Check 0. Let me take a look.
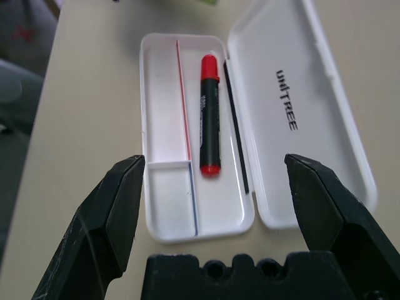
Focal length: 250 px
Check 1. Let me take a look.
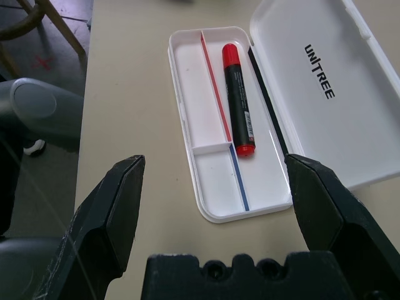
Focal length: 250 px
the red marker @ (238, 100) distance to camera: 9.2 inches
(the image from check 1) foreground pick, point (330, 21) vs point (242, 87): point (330, 21)
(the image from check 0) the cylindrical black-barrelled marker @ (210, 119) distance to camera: 8.8 inches
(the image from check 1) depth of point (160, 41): 10.8 inches
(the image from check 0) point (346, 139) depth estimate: 5.7 inches
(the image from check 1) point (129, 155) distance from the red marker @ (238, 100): 4.4 inches
